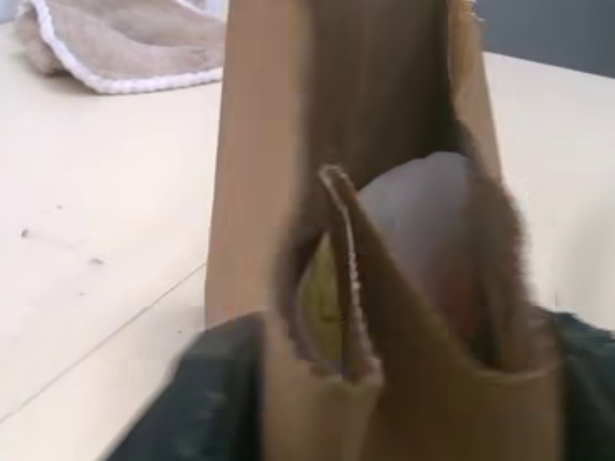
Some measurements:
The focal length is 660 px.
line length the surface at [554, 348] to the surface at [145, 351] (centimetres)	22.0
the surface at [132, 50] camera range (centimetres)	52.0
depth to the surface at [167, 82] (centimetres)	50.5
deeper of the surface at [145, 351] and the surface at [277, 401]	surface at [145, 351]
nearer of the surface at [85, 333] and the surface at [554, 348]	surface at [554, 348]
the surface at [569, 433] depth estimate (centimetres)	6.7
